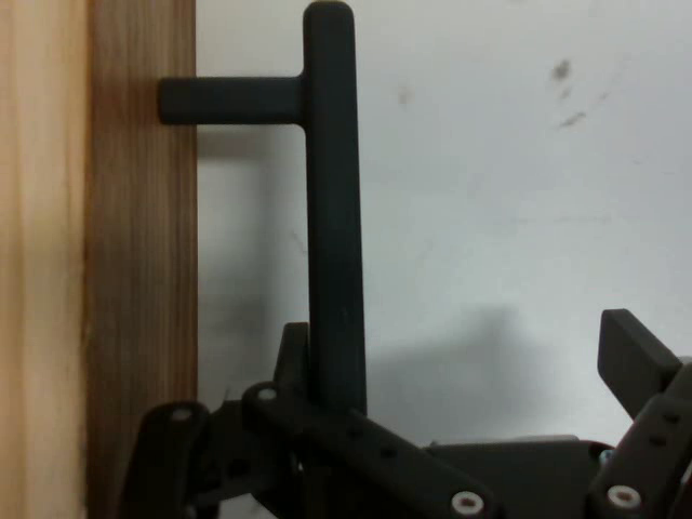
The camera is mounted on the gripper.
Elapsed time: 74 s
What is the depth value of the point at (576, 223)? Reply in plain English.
Seen from the camera, the point at (576, 223) lies at a depth of 222 mm.

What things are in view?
Black handle, wooden piece, pale surface, black gripper

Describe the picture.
A black robot gripper is next to a black bar handle attached to a wooden piece, above a pale, smudged surface.

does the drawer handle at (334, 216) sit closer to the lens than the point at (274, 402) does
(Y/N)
N

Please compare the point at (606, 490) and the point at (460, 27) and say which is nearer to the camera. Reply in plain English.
Looking at the point at (606, 490) and the point at (460, 27), what sits nearer the lens is the point at (606, 490).

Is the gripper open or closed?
The gripper is open.

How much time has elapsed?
74 seconds

